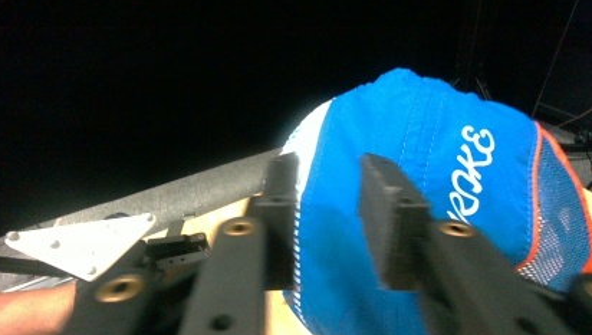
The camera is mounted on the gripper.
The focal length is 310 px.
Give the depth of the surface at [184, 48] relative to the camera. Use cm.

~98.7 cm

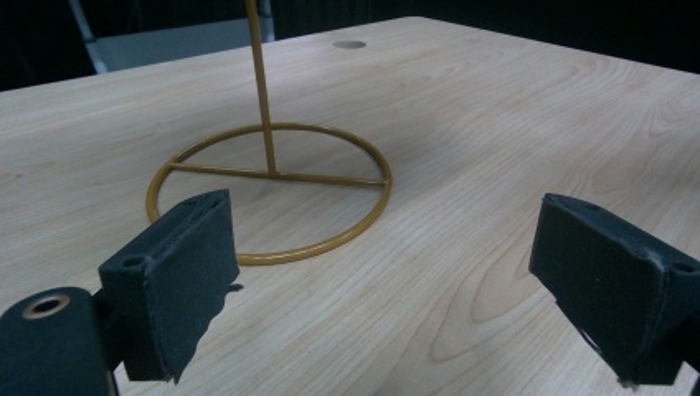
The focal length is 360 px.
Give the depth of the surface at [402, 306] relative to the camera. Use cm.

~16.7 cm

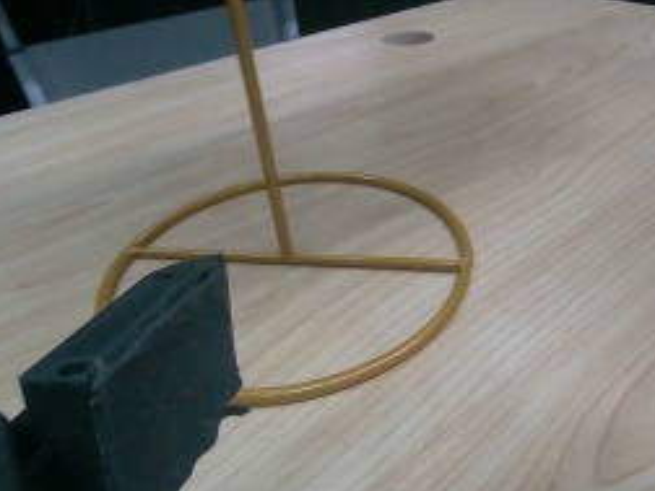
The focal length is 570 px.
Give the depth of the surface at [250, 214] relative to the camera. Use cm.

~30.1 cm

